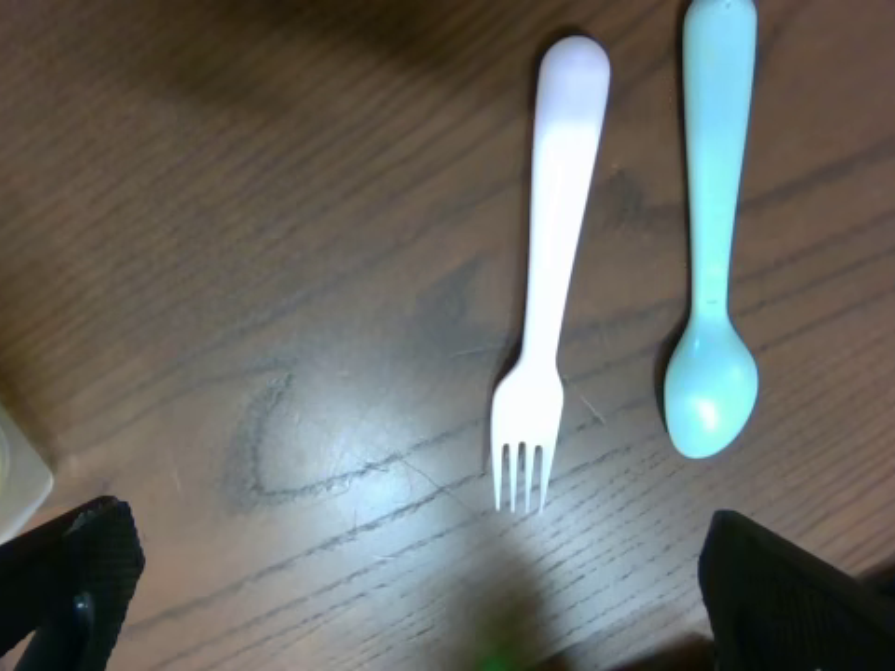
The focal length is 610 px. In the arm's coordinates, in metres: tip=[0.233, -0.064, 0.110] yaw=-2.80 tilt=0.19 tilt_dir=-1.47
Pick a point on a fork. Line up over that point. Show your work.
Fork: at (575, 66)
Spot straight below the gripper: (396, 346)
Gap right in the image ~ 0.054 m
Gap up in the image ~ 0.092 m
Image right, in the arm's axes = (cos(yaw), sin(yaw)) = (cos(-2.80), sin(-2.80)) = (-0.942, -0.335)
Image up, in the arm's axes = (-sin(yaw), cos(yaw)) = (0.335, -0.942)
Move = gap right * image right + gap up * image up = 0.054 * (-0.942, -0.335) + 0.092 * (0.335, -0.942) = (-0.020, -0.105) m
New position = tip + move = (0.233, -0.064) + (-0.020, -0.105) = (0.213, -0.169) m
Length of the move = sqrt((-0.020)**2 + (-0.105)**2) = 0.107 m
Lined up already (within 0.02 m)? 0.107 >= 0.02, so no
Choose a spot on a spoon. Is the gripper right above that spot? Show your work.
Spoon: at (711, 375)
Spot straight below the gripper: (396, 346)
Gap right in the image ~ 0.110 m
Gap up in the image ~ -0.008 m
Image right, in the arm's axes = (cos(yaw), sin(yaw)) = (cos(-2.80), sin(-2.80)) = (-0.942, -0.335)
Image up, in the arm's axes = (-sin(yaw), cos(yaw)) = (0.335, -0.942)
Move = gap right * image right + gap up * image up = 0.110 * (-0.942, -0.335) + (-0.008) * (0.335, -0.942) = (-0.106, -0.029) m
New position = tip + move = (0.233, -0.064) + (-0.106, -0.029) = (0.127, -0.093) m
Length of the move = sqrt((-0.106)**2 + (-0.029)**2) = 0.110 m
Lined up (within 0.02 m)? 0.110 >= 0.02, so no
